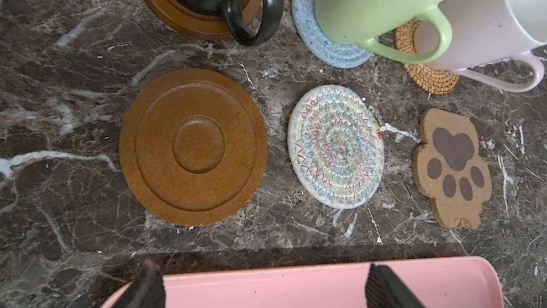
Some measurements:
Direction to move the gripper sideways, away from the paw coaster at (x=449, y=169): left.
With the camera unmoved, the horizontal direction the brown disc coaster at (x=438, y=81) must move in to be centred is left.
Vertical direction in the photo, the brown disc coaster at (x=438, y=81) to the paw coaster at (x=449, y=169): down.
